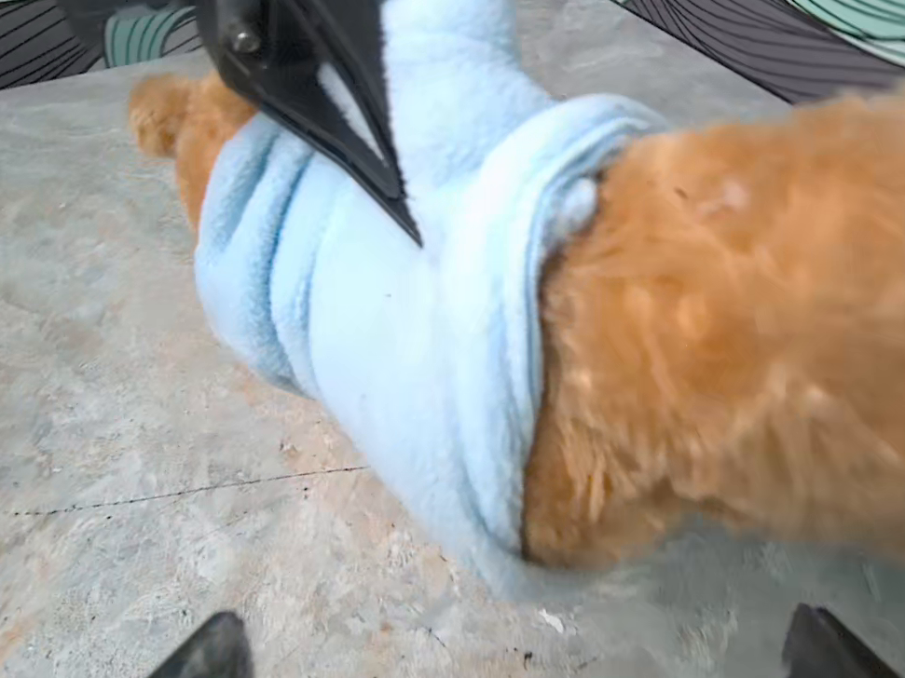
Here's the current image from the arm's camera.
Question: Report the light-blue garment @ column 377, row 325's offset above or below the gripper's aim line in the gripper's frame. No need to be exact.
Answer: 0.02 m up

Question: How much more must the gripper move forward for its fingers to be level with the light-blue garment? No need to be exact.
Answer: 0.05 m

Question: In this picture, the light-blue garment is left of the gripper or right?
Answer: Left

